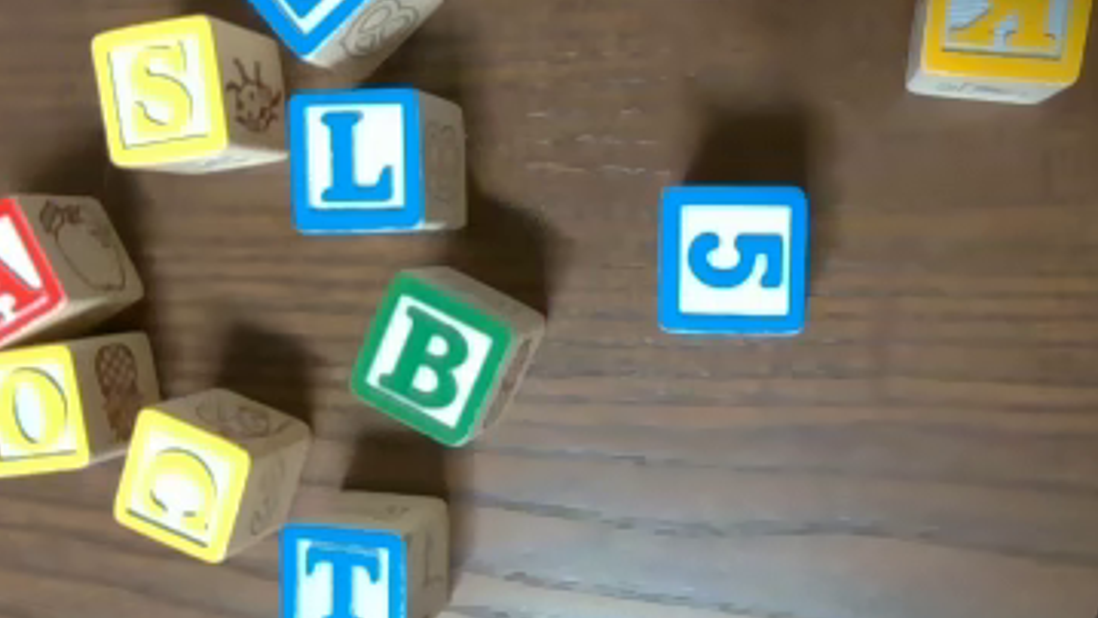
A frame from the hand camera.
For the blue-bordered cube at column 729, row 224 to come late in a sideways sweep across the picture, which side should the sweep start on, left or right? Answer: Left.
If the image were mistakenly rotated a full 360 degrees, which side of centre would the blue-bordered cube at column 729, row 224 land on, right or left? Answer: Right.
